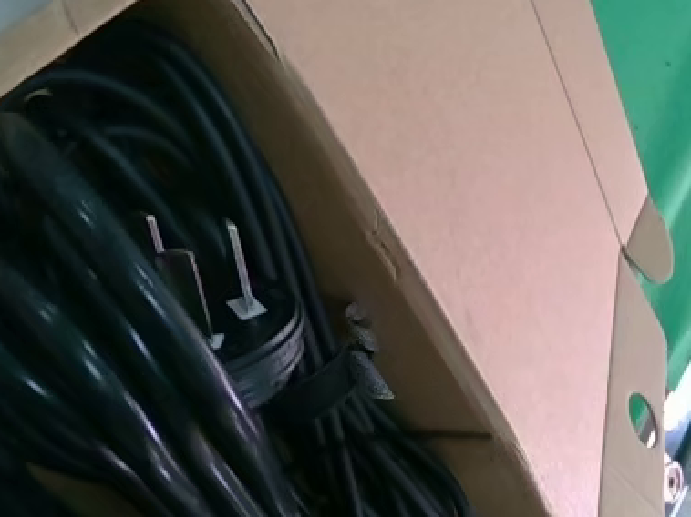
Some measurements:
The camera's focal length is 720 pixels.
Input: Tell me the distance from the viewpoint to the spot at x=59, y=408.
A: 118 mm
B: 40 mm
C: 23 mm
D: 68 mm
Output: A
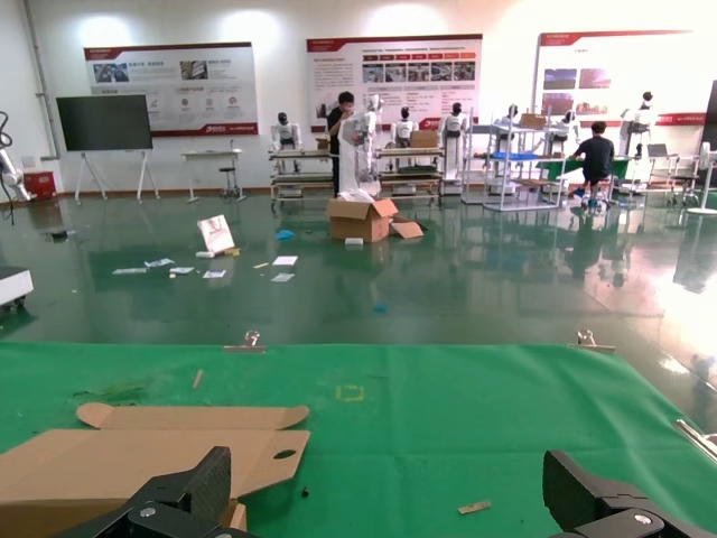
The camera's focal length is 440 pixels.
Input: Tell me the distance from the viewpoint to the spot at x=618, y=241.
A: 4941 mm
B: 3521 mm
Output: A
